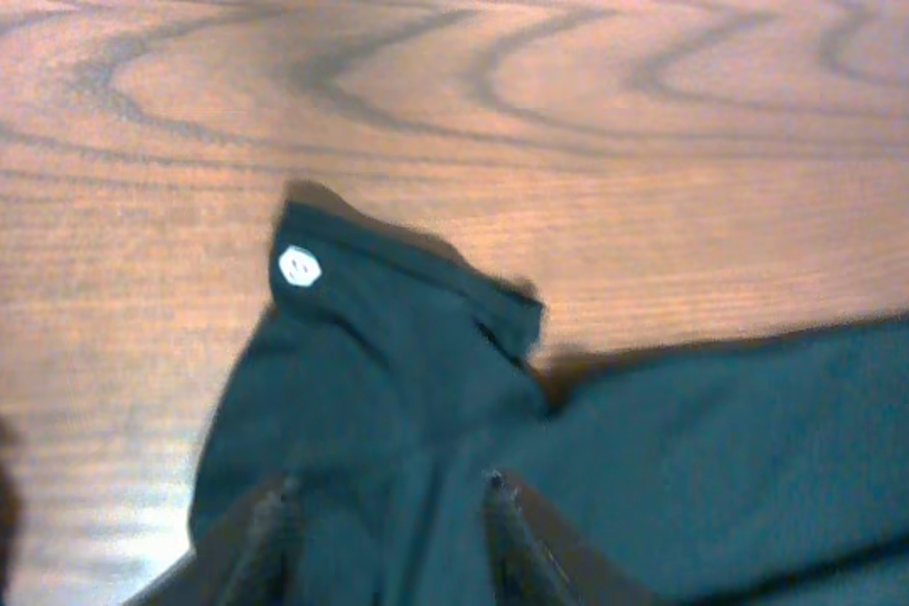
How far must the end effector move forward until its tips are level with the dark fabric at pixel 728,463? 0.185 metres.
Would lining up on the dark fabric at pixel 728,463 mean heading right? Yes.
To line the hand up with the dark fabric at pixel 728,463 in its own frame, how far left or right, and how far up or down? 0.206 metres right, 0.162 metres down.
